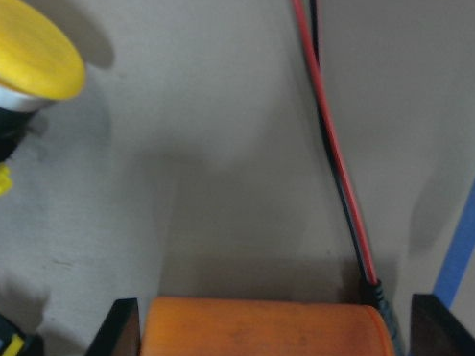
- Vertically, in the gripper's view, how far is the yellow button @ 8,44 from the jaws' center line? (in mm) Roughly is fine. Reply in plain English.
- Viewed through the wrist-mounted camera, the yellow button @ 8,44 is displaced vertically from the gripper's boresight by 88 mm up.
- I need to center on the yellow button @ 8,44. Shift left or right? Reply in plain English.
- To reach the yellow button @ 8,44, the hand has to go left.
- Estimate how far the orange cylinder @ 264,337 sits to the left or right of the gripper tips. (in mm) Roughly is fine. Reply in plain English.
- Lining my fingers up with the orange cylinder @ 264,337 takes a sideways move of 3 mm to the left.
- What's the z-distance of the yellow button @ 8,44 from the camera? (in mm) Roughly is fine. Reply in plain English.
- The z-distance from the camera to the yellow button @ 8,44 is 107 mm.
